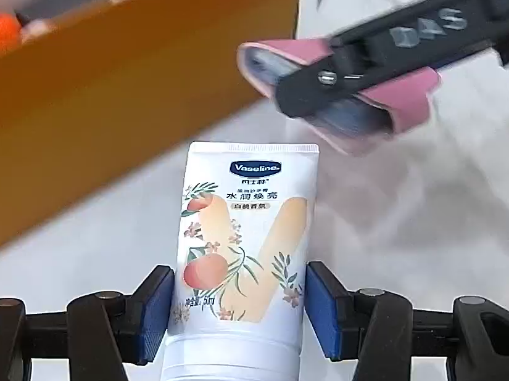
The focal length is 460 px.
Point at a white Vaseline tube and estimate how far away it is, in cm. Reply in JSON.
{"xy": [242, 270], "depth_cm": 12.8}
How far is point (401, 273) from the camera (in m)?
0.219
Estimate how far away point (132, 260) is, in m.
0.220
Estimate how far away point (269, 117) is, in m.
0.286
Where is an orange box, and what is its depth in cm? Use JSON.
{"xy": [42, 147], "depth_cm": 20.1}
